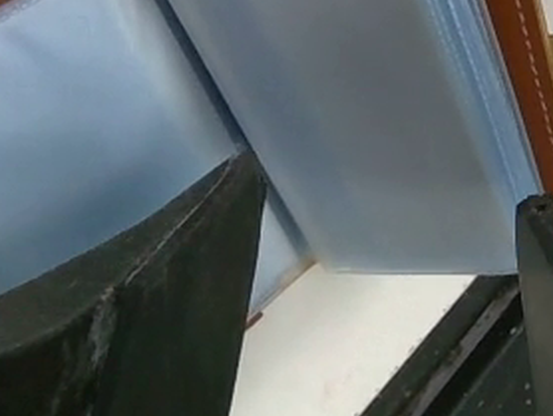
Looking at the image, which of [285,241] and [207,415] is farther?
[285,241]

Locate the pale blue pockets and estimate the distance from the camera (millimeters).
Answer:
[42, 124], 160 millimeters

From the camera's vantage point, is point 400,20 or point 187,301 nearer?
point 187,301

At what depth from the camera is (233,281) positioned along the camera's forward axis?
0.133 meters

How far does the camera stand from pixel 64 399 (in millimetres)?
75

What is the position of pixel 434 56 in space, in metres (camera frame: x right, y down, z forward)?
(0.029, -0.028, 0.139)

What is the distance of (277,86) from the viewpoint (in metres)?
0.164

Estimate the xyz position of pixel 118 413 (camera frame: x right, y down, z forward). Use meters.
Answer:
(-0.016, 0.021, 0.086)

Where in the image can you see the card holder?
[361, 84]

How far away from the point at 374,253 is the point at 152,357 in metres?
0.098

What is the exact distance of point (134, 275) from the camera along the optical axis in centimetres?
10.3

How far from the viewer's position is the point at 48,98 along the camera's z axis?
0.158m

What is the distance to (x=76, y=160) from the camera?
0.541 ft

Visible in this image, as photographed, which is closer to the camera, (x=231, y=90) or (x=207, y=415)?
(x=207, y=415)

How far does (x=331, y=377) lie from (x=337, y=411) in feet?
0.038

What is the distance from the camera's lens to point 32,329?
0.087m

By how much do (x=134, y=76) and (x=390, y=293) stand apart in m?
0.109

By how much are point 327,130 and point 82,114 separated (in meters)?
0.049

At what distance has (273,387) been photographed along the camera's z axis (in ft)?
0.731
